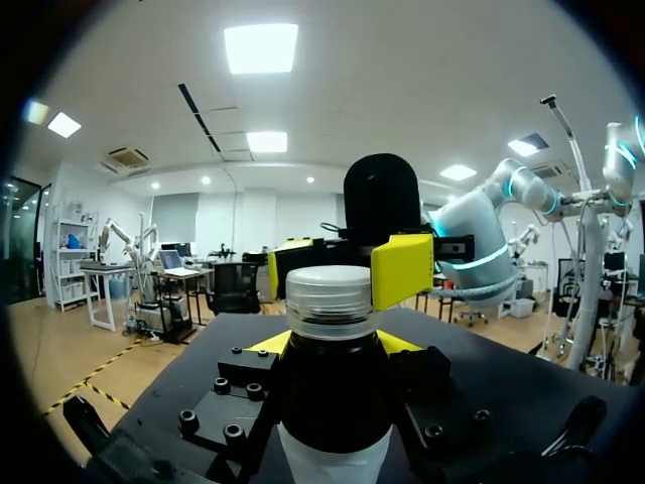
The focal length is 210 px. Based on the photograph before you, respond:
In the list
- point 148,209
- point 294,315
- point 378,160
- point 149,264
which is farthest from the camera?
point 148,209

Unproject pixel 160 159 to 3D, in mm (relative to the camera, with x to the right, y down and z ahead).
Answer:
(-2371, -1246, 2146)

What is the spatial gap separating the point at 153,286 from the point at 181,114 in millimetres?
1745

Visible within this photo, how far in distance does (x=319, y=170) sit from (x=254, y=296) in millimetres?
2058

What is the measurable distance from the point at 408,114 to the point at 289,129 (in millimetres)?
1269

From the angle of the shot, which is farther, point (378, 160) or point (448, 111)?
point (448, 111)

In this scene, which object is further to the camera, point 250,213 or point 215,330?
point 250,213

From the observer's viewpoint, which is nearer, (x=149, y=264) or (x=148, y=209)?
(x=149, y=264)

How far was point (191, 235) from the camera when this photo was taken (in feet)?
10.75

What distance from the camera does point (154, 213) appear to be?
3036 millimetres

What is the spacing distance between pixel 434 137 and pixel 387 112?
0.77 m

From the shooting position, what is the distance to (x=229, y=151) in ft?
7.76

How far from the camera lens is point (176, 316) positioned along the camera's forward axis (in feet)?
5.45

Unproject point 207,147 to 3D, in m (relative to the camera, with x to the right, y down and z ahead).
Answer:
(-1.524, -1.262, 2.170)

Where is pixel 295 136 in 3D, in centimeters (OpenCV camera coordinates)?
(-36.8, -127.2, 219.8)

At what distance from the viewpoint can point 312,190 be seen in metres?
3.79

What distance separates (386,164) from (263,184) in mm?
3533

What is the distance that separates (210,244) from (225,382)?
3.90 m

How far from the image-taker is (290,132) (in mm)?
2115

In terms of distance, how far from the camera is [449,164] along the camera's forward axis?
8.906 feet

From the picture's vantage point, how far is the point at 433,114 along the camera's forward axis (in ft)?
5.47

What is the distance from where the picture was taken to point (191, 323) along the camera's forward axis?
185.9 cm

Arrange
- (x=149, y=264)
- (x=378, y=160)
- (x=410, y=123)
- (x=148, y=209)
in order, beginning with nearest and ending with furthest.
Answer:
(x=378, y=160)
(x=149, y=264)
(x=410, y=123)
(x=148, y=209)
